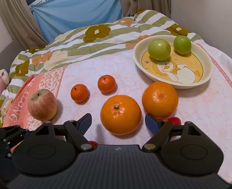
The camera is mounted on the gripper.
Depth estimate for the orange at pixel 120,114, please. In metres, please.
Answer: 0.121 m
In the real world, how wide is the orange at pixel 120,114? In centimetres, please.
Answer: 5.2 cm
